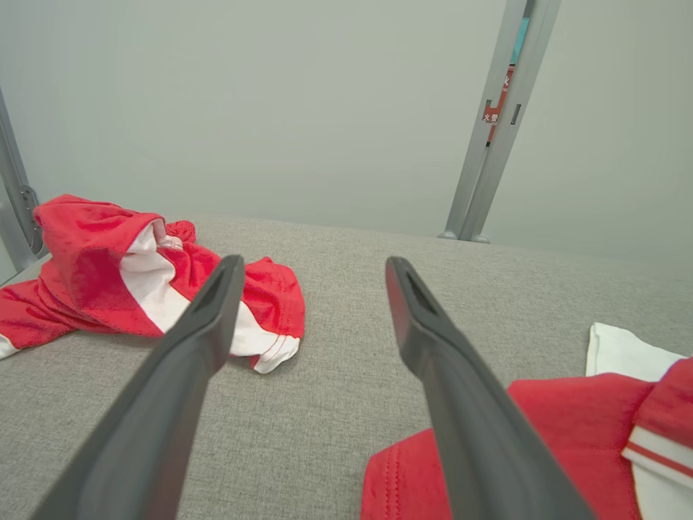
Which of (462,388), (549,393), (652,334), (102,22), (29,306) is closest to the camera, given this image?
(462,388)

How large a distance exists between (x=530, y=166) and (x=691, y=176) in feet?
0.963

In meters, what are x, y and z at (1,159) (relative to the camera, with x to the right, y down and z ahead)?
(-0.752, -0.219, 0.659)

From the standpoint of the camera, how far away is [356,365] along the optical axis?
0.816 ft

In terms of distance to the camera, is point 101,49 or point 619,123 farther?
point 619,123

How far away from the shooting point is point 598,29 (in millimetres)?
570

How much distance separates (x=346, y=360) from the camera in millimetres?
250

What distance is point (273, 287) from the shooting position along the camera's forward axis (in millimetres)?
287

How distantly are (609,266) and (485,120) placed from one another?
0.331 meters

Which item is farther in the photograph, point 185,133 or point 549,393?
point 185,133

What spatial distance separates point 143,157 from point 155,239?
53.4 cm

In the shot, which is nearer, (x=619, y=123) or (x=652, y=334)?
(x=652, y=334)

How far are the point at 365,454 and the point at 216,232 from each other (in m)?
0.289

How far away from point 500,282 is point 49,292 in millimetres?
389

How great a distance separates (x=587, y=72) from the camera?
0.602m

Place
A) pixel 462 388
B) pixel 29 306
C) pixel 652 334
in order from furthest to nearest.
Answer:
1. pixel 652 334
2. pixel 29 306
3. pixel 462 388

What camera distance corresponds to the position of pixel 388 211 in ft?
2.414

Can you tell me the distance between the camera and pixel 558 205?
72.3 cm

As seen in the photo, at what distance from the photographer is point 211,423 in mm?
200

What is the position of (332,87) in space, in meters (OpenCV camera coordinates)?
(-0.025, -0.304, 0.614)

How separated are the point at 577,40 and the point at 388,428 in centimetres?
67.1

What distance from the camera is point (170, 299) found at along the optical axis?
0.254 m

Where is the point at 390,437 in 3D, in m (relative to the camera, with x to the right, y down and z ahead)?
(0.025, 0.102, 0.210)
